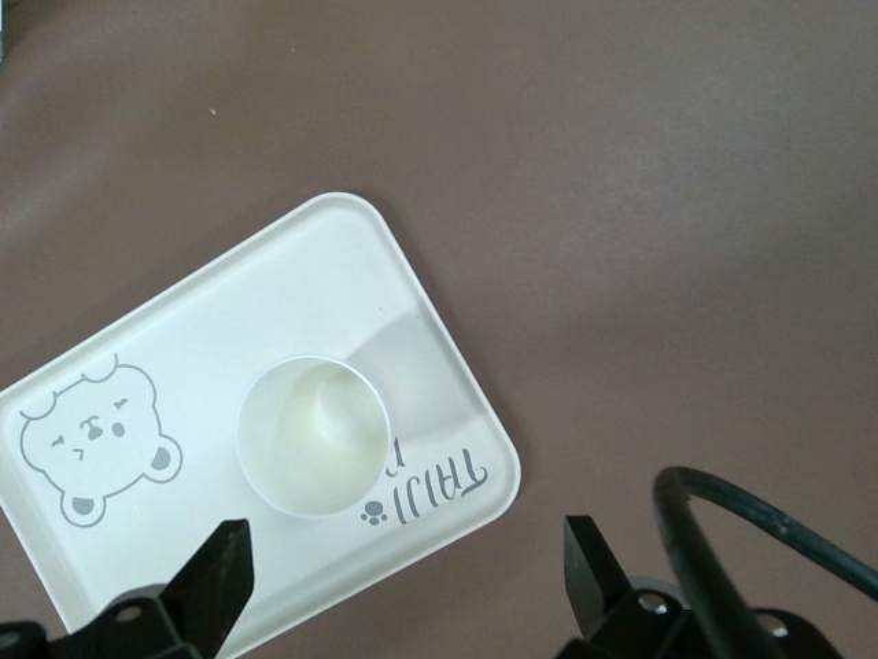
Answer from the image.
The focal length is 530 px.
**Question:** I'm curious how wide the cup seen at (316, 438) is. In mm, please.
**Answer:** 91 mm

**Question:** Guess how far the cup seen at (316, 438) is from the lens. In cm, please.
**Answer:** 33.4 cm

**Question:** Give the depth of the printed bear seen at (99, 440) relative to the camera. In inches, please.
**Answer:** 13.7 in

